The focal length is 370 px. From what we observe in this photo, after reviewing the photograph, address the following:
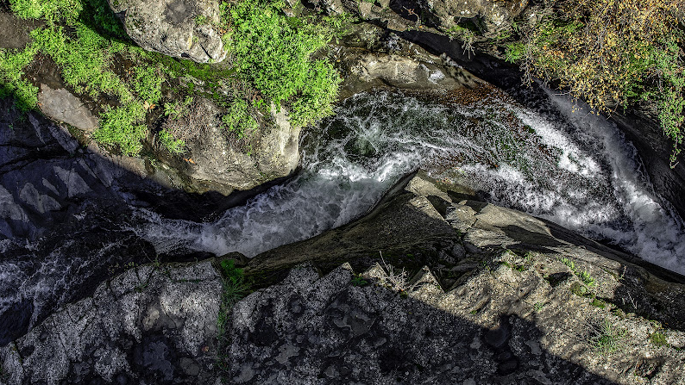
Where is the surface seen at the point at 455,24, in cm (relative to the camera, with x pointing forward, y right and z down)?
(727, 223, -333)

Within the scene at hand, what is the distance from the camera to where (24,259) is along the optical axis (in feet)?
28.4

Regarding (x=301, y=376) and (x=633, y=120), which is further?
(x=633, y=120)

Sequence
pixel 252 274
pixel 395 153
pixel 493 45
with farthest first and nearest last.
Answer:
pixel 395 153
pixel 493 45
pixel 252 274

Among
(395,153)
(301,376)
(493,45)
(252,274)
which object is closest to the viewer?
(301,376)

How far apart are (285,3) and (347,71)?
7.03 feet

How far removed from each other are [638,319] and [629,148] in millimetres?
5603

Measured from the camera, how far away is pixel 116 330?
5.61 metres

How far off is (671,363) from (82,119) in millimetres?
11467

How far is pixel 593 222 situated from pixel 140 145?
11034 millimetres

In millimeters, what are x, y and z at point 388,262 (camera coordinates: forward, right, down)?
(5766, 726, 1097)

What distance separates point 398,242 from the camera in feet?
21.7

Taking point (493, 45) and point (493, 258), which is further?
point (493, 45)

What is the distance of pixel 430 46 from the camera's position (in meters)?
8.78

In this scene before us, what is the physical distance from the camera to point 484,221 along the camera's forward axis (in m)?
7.34

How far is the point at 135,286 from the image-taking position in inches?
230

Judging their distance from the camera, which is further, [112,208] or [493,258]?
[112,208]

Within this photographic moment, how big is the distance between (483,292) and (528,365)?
1.04m

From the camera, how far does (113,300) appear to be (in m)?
5.78

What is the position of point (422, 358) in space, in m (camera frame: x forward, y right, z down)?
(4.97, 1.08, 2.26)

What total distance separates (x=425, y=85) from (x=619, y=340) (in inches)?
261

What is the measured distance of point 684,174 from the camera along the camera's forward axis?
7717mm

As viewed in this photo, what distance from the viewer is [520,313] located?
4945 millimetres
